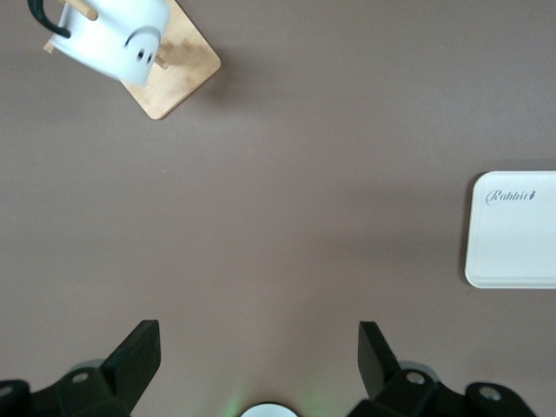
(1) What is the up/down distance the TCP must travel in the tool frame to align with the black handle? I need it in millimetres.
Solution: 206 mm up
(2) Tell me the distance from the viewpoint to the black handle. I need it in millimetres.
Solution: approximately 285 mm
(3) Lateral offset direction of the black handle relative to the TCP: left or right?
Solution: left
